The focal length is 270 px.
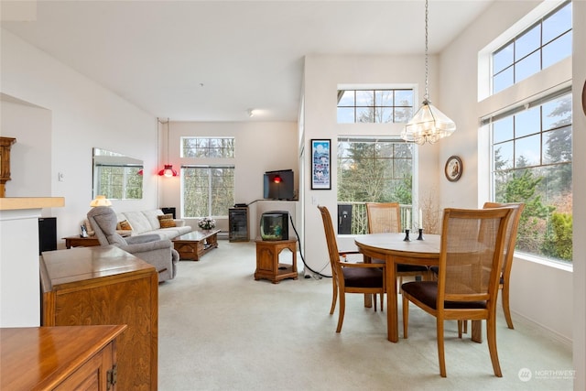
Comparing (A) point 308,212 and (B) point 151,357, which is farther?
(A) point 308,212

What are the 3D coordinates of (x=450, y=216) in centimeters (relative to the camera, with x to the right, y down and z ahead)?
(96, 13, 168)

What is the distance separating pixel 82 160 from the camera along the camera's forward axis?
4.59m

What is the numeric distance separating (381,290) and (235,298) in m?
1.63

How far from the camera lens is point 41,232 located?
3.61 meters

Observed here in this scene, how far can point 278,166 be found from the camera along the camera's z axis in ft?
24.4

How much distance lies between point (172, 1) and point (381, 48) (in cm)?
262

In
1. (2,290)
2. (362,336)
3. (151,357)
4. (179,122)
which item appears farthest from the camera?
(179,122)

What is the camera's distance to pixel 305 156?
3955 mm

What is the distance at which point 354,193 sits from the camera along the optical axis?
4195 millimetres

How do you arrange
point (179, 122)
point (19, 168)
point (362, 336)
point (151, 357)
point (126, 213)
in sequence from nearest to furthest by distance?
point (151, 357) < point (362, 336) < point (19, 168) < point (126, 213) < point (179, 122)

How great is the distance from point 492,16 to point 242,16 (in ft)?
8.89

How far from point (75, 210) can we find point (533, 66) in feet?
20.4

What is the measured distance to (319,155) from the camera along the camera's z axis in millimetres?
3855

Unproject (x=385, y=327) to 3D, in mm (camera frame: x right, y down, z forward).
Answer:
(792, 1135, 2355)

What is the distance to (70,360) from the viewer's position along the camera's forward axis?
0.60m

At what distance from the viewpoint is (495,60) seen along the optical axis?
3.08 metres

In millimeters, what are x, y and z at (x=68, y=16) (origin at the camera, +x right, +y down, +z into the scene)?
(-2500, -1996, 3043)

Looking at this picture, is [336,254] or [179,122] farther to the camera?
[179,122]

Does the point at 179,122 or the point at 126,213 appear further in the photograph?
the point at 179,122

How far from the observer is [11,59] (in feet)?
11.1

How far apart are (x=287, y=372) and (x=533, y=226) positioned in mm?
2550

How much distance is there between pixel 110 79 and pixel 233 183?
355 centimetres
